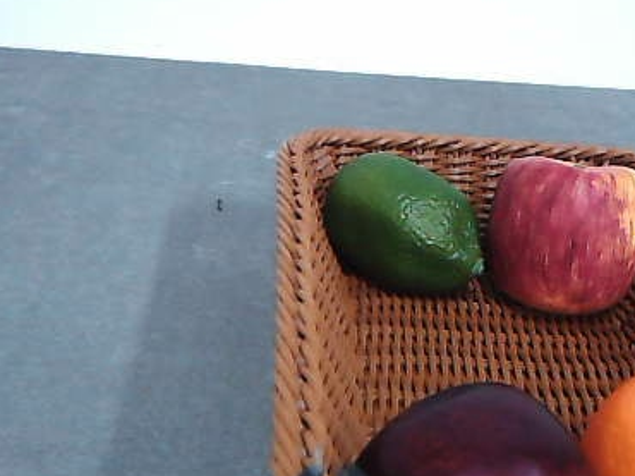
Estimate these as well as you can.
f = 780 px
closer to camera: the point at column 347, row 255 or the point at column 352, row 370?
The point at column 352, row 370
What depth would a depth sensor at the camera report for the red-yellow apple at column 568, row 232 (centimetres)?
32.9 cm
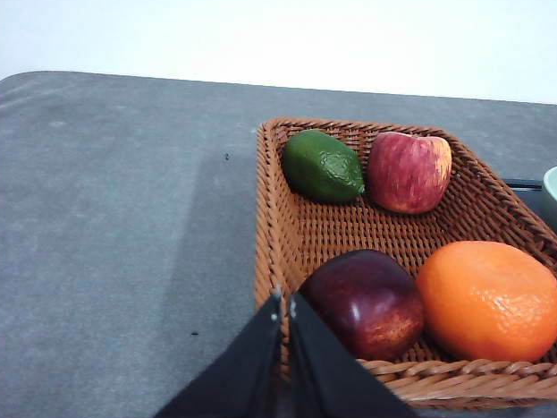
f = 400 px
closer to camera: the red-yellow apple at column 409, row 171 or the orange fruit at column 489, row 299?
The orange fruit
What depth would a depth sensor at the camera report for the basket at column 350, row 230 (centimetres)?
34.2 cm
